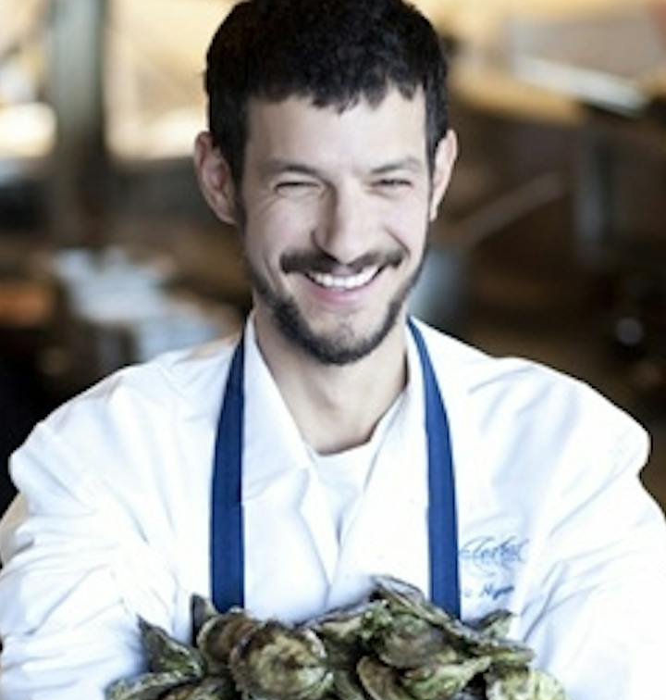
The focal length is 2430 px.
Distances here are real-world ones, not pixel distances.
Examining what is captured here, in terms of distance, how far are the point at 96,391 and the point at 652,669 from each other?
1.46 feet

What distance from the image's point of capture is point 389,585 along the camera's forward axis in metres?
1.64

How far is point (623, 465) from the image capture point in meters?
1.73

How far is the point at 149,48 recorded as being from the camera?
25.4 ft

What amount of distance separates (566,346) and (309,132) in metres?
2.69

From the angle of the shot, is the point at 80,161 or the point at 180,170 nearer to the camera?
the point at 80,161

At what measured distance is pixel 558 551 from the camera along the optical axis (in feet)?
5.58

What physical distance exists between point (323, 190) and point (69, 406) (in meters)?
0.27

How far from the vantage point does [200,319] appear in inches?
142

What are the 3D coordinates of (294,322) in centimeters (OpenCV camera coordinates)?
(-3, -2, 166)

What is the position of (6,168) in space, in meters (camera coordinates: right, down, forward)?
(-0.84, -0.47, 6.23)

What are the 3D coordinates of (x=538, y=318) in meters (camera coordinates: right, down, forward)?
(0.39, -0.06, 4.59)

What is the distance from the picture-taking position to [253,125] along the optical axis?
164 cm

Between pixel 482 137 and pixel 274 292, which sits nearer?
pixel 274 292

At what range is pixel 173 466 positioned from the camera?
1.72 m

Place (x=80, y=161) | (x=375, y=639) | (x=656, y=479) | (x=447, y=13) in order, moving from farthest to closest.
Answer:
(x=447, y=13), (x=80, y=161), (x=656, y=479), (x=375, y=639)

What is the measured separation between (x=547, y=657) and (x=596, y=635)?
0.04m

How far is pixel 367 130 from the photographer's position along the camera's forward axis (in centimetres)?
161

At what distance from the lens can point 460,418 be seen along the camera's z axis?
174cm

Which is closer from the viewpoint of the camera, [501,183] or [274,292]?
[274,292]

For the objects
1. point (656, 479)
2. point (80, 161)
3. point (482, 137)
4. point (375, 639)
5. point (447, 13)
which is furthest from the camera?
point (447, 13)

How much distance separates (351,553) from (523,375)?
0.20 m

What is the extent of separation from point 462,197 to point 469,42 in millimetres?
2506
